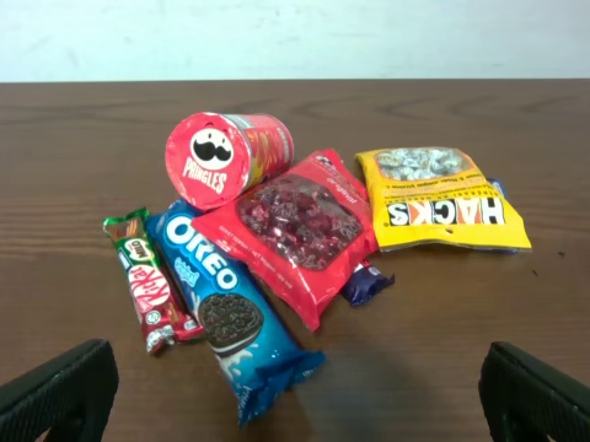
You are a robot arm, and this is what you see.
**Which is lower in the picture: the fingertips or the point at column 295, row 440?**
the point at column 295, row 440

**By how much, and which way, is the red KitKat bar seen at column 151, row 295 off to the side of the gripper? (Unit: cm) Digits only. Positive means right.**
-9.4

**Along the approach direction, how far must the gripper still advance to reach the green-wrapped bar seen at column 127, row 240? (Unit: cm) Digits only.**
18.9

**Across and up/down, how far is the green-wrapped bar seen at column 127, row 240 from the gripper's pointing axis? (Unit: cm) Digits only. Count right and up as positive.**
-12.5, -7.1

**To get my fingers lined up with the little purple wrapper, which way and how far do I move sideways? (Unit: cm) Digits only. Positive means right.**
+5.0

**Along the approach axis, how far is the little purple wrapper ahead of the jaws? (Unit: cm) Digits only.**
16.1

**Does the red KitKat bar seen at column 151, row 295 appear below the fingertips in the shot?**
no

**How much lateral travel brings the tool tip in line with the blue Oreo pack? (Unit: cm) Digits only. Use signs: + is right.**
-4.2

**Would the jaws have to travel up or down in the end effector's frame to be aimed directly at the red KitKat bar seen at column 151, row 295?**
down

